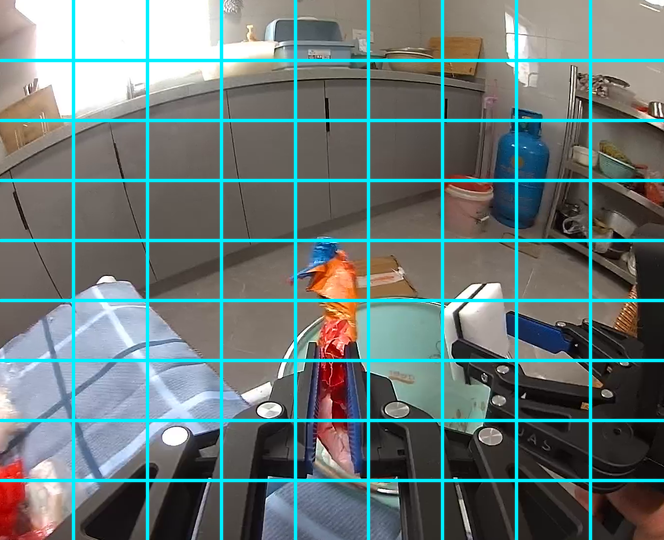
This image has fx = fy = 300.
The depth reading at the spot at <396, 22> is 157.9 centimeters.
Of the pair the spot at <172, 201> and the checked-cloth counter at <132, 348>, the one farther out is the spot at <172, 201>.
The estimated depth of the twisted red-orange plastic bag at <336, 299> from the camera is 17.7 centimeters.
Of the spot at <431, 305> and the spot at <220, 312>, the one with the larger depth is the spot at <220, 312>.
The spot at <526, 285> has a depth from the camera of 109.5 centimeters.
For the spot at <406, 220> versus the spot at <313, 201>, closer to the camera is the spot at <313, 201>.
